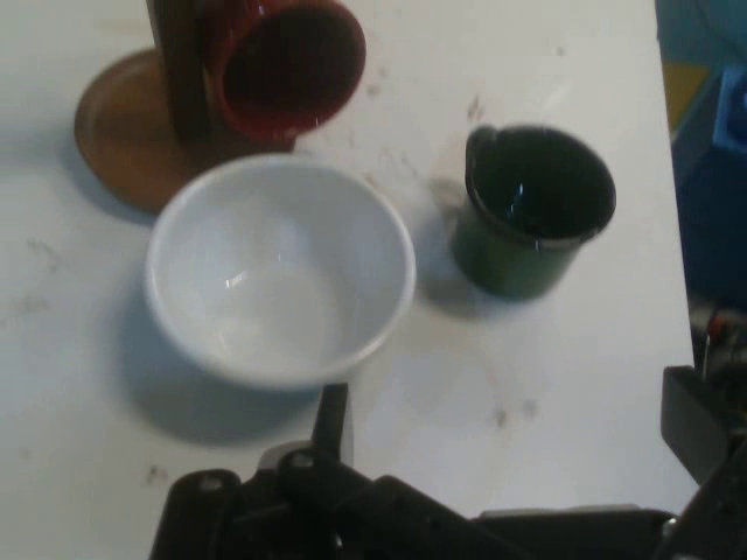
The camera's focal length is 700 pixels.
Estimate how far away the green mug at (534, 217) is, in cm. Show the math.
True span ≈ 10.8 cm
Edge pixels: (522, 298), (548, 128)
Span in the image = √((548 − 522)² + (298 − 128)²) = 172 px
Distance from the camera = focal length × true span ÷ span in the image = 700 × 10.8 ÷ 172 = 44.0 cm
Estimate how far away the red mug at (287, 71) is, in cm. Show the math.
True span ≈ 9.6 cm
Edge pixels: (207, 71), (362, 71)
Span in the image = 362 − 207 = 155 px
Distance from the camera = focal length × true span ÷ span in the image = 700 × 9.6 ÷ 155 = 43.4 cm
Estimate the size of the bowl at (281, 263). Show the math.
True span ≈ 14.0 cm
Edge pixels: (175, 197), (379, 344)
Span in the image = √((379 − 175)² + (344 − 197)²) = 251 px
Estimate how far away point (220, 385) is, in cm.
41.3
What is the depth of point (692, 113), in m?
1.042
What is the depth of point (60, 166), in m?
0.479
